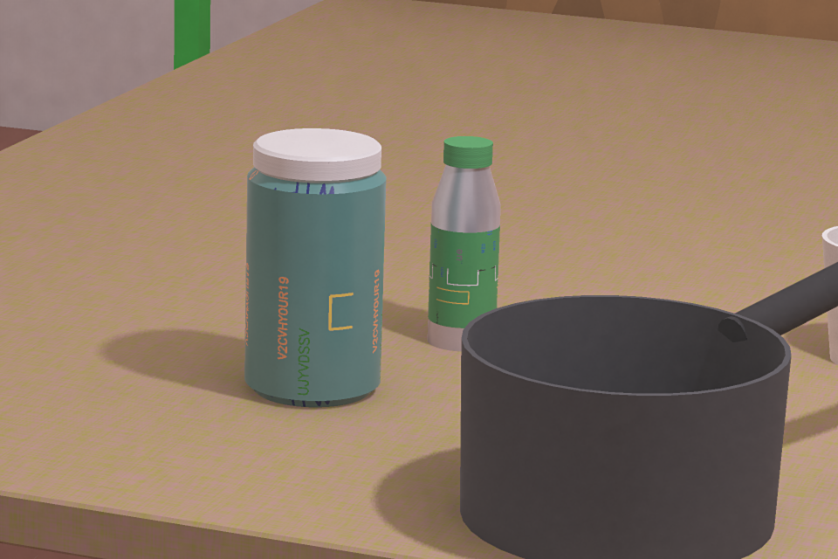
Out of the pot @ (628, 446) and the bottle @ (463, 241), which is closer in?
Answer: I'd say the pot.
dist the bottle @ (463, 241) to the jar @ (314, 267)?
Answer: I'd say 0.15 m.
is the spot at (549, 174) further away than 1 m from cam
True or false?
Answer: True.
Find the distance between the jar @ (314, 267) and the camera.
Answer: Looks like 1.64 m.
